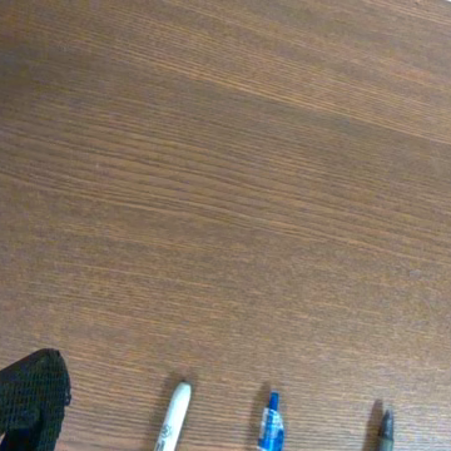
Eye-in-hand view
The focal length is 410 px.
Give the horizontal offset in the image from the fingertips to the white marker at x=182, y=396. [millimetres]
54 left

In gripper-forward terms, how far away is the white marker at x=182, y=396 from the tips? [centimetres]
10.7

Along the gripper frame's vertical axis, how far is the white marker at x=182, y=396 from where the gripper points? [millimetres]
131 down

